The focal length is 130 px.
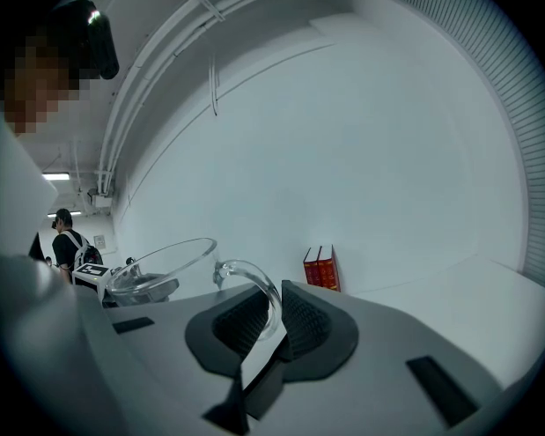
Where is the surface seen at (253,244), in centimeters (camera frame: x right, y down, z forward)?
(-10.6, 14.5, 71.6)

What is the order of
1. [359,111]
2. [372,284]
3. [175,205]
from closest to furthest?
[359,111] → [372,284] → [175,205]

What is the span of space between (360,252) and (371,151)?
435mm

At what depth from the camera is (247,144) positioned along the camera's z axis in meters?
0.66

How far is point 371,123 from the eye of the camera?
414 millimetres

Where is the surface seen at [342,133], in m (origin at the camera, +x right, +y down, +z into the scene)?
(0.304, -0.366, 0.474)

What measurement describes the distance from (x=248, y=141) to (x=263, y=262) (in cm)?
66.8

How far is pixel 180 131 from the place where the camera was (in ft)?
2.98

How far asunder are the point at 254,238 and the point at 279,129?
0.57 metres

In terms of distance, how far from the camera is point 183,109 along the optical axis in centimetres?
88.6

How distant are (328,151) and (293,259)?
1.718ft

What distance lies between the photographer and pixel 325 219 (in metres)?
0.56

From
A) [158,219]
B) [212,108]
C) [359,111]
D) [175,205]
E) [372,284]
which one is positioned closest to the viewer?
[359,111]

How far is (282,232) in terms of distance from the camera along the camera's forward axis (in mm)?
643

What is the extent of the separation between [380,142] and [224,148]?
810 mm

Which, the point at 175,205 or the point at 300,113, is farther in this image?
the point at 175,205

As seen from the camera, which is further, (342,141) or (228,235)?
(228,235)

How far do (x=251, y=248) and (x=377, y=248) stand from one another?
617 mm

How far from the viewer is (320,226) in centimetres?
56.8

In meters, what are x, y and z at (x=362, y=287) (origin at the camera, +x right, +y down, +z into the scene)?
(0.418, 0.329, 0.512)

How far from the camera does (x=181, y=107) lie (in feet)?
2.95

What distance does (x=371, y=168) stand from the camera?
448 millimetres

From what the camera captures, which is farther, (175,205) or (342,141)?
(175,205)
